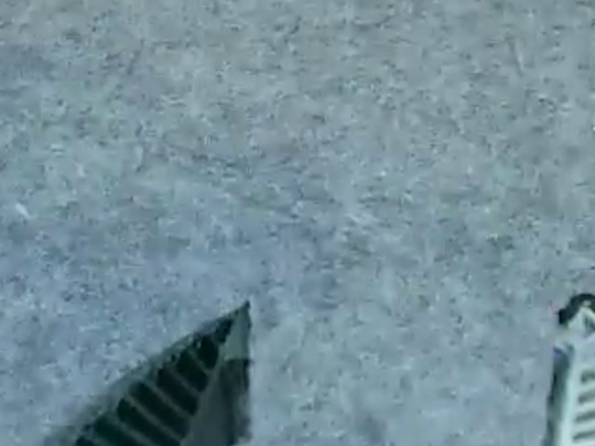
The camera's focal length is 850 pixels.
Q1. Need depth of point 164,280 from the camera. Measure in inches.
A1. about 8.4 inches

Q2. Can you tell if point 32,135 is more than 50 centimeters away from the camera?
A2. no

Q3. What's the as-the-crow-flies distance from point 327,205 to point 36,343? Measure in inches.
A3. about 3.2 inches

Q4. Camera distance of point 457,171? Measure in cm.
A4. about 22.0 centimeters

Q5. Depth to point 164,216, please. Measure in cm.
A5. about 22.1 centimeters

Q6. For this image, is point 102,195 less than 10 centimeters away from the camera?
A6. no

